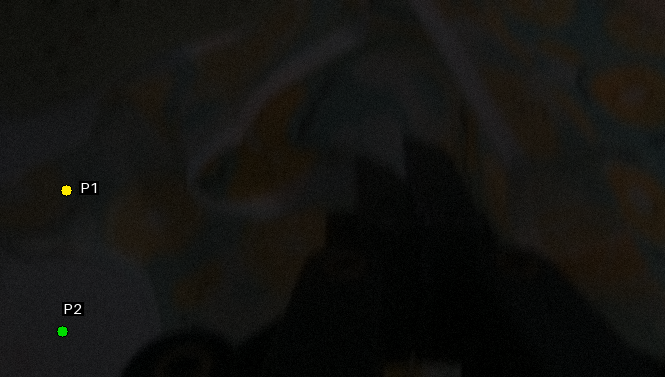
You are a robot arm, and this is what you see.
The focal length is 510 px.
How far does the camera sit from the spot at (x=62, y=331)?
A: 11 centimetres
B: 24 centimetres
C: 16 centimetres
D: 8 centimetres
B
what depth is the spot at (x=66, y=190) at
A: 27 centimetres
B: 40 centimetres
A
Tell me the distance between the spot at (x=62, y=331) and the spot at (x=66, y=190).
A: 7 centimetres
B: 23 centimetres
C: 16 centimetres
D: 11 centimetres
A
